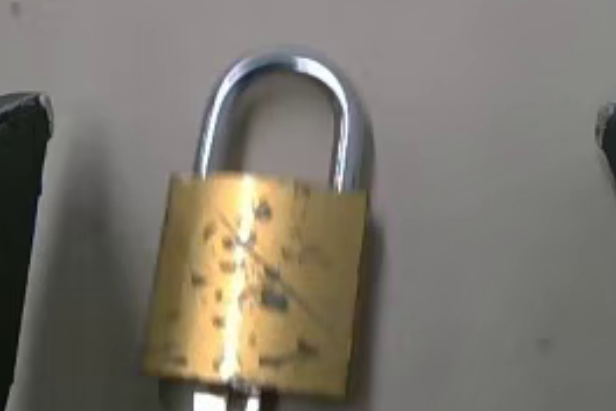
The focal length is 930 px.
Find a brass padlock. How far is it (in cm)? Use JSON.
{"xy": [255, 281], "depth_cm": 9.7}
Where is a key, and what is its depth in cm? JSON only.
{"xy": [227, 407], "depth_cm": 10.1}
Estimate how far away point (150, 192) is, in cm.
11.4
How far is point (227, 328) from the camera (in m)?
0.096
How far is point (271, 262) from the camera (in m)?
0.098
